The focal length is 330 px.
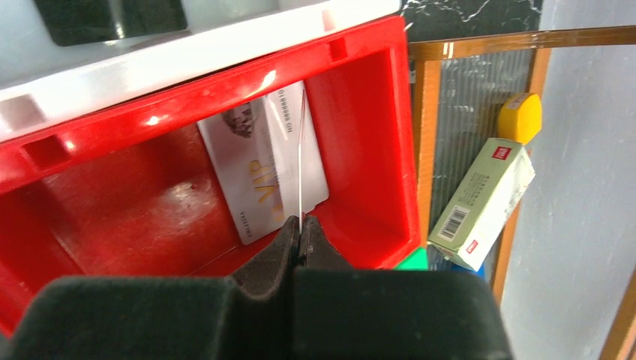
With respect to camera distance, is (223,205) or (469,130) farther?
(469,130)

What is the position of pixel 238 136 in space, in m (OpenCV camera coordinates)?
(-0.043, -0.025, 0.175)

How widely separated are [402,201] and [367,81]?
0.203 feet

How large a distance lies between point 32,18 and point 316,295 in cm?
16.1

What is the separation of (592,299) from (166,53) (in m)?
0.529

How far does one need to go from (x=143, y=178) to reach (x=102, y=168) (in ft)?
0.059

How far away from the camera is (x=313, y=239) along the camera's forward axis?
0.107 meters

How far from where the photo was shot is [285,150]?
0.641 ft

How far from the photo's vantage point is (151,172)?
162mm

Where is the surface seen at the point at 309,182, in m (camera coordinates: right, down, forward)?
(-0.006, 0.000, 0.214)

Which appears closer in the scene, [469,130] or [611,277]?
[469,130]

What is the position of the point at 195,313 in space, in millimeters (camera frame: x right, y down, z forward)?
(-12, 12, 31)

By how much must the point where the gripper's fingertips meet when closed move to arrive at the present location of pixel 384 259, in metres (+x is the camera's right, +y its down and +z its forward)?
(0.042, 0.022, 0.020)

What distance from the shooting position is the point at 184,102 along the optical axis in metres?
0.090

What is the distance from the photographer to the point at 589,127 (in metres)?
0.346

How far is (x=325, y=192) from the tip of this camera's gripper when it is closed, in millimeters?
78

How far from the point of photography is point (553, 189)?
15.59 inches

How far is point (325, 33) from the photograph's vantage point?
0.360ft

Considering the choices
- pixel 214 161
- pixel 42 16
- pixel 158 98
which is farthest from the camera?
pixel 214 161

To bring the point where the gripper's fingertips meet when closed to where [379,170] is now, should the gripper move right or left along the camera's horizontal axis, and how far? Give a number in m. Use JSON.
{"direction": "right", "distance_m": 0.039}

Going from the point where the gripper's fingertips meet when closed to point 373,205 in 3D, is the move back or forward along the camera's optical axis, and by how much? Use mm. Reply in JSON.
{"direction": "forward", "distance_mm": 39}

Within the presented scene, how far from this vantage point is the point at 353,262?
6.75 inches

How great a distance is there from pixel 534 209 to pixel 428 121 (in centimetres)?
28.5

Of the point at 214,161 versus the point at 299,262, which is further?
the point at 214,161

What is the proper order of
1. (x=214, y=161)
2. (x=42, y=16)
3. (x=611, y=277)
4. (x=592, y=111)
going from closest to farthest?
(x=42, y=16) < (x=214, y=161) < (x=592, y=111) < (x=611, y=277)

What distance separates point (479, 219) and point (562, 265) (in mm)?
248

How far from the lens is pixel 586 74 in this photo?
332mm
